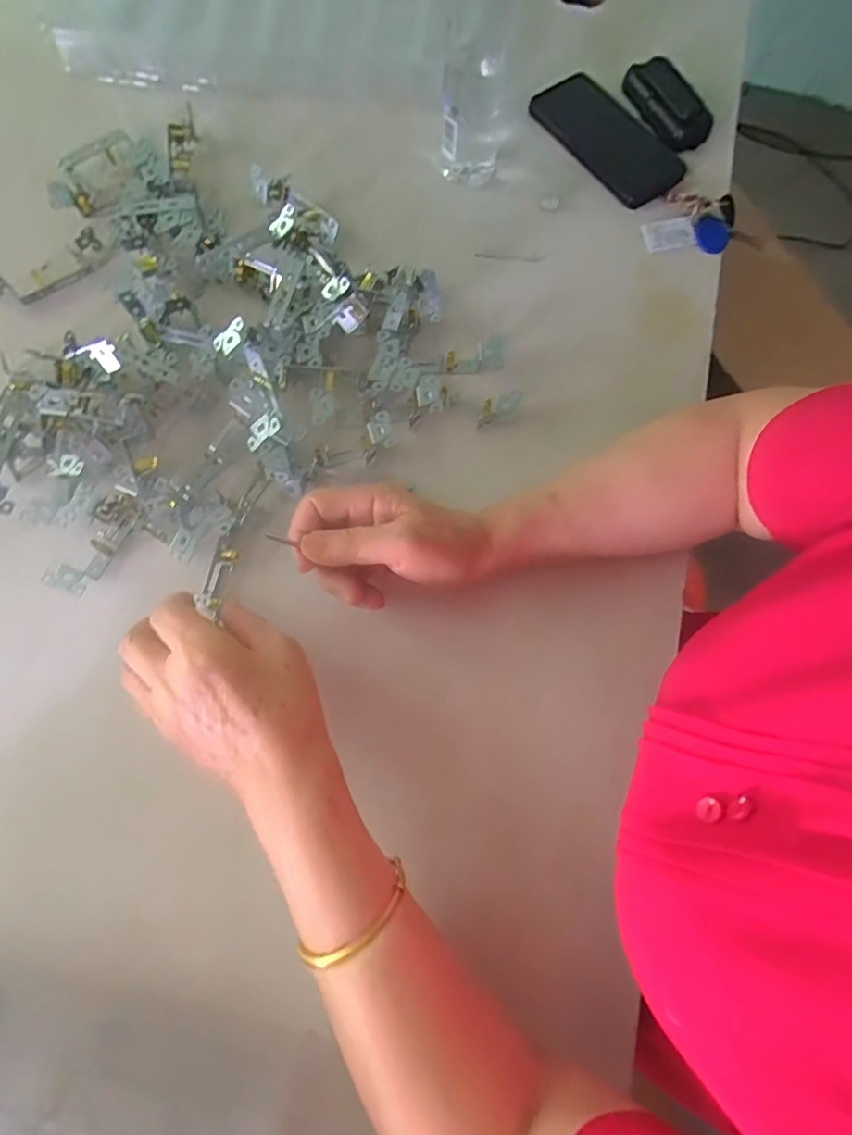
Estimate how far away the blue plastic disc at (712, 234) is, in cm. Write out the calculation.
Endpoints: (711, 214), (711, 255)
Real span ~ 3.9 cm
Span in the image = 255 - 214 = 41 px
Focal length ~ 520 px
Distance from the camera = focal length * real span / span in the image = 520 * 3.9 / 41 = 49.5 cm
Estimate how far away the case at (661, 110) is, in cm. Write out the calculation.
Endpoints: (633, 64), (702, 144)
Real span ~ 10.6 cm
Span in the image = sqrt((702 - 633)**2 + (144 - 64)**2) = 106 px
Distance from the camera = focal length * real span / span in the image = 520 * 10.6 / 106 = 52.0 cm
